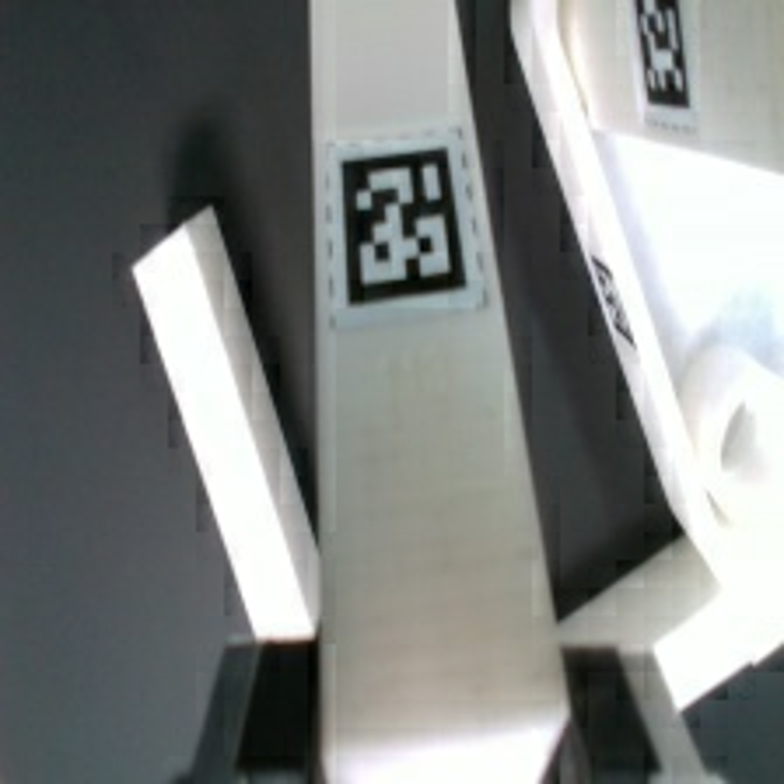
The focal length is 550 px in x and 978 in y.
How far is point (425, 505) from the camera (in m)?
0.08
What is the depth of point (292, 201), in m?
0.21
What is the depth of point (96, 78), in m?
0.20
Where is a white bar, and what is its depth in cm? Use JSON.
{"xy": [187, 285], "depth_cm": 18.5}
